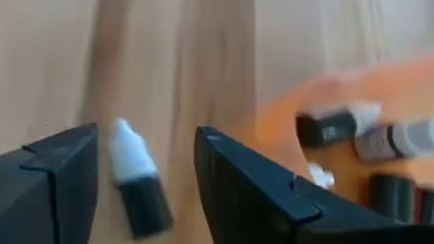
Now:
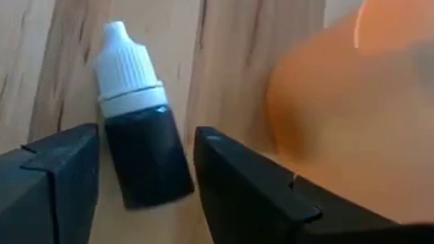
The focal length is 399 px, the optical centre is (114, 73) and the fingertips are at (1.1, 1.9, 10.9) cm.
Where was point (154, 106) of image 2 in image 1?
[147, 173]
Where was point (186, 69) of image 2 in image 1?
[165, 153]
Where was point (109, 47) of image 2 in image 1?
[118, 135]
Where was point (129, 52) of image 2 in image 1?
[130, 138]
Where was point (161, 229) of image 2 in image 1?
out of view
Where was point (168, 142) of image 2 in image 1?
[158, 200]
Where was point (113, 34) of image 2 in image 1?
[119, 127]
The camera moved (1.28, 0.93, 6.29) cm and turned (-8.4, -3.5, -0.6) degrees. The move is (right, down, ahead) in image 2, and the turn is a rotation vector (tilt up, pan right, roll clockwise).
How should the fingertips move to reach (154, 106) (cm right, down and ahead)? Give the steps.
Match in image 1: (147, 173)
Lens distortion: small
Corrected for the turn = (147, 173) rotated by (8.4, 3.5, 0.6) degrees = (170, 114)
Shift in x = 170 - 154 = 16 px
Pixels from centre = 170 - 114 = 56 px
Depth = (focal length * move right - pixels from centre * move ahead) / shift = (399 * 1.28 - 56 * 6.29) / 16 = (510.72 - 352.24) / 16 = 158.48 / 16 = 9.9 cm
Right of the camera = (x - centre x) * depth / focal length = (154 - 114) * 9.9 / 399 = 1.0 cm
Down from the camera = (y - centre y) * depth / focal length = (106 - 73) * 9.9 / 399 = 0.8 cm
Offset = (right, down, depth) - fingertips = (1.0, 0.8, 9.9) - (1.1, 1.9, 10.9) = (-0.1, -1.1, -1.0) cm
Between the fingers? maybe
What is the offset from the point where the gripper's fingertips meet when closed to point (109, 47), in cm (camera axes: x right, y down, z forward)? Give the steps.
Match in image 1: (118, 135)
Lens distortion: small
Corrected for the turn = (118, 135) rotated by (8.4, 3.5, 0.6) degrees = (142, 76)
Shift in x = 142 - 109 = 33 px
Pixels from centre = 142 - 114 = 28 px
Depth = (focal length * move right - pixels from centre * move ahead) / shift = (399 * 1.28 - 28 * 6.29) / 33 = (510.72 - 176.12) / 33 = 334.6 / 33 = 10.1 cm
Right of the camera = (x - centre x) * depth / focal length = (109 - 114) * 10.1 / 399 = -0.1 cm
Down from the camera = (y - centre y) * depth / focal length = (47 - 73) * 10.1 / 399 = -0.7 cm
Offset = (right, down, depth) - fingertips = (-0.1, -0.7, 10.1) - (1.1, 1.9, 10.9) = (-1.2, -2.6, -0.8) cm
Between the fingers? no
